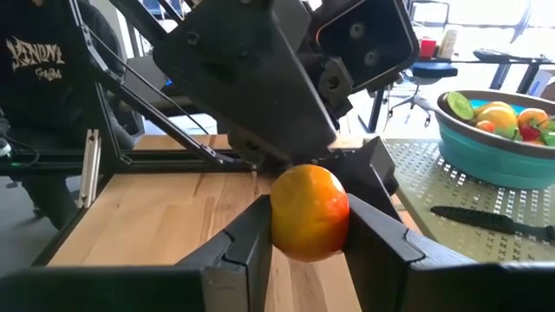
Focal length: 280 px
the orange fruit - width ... 2.5cm
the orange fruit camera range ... 8.1cm
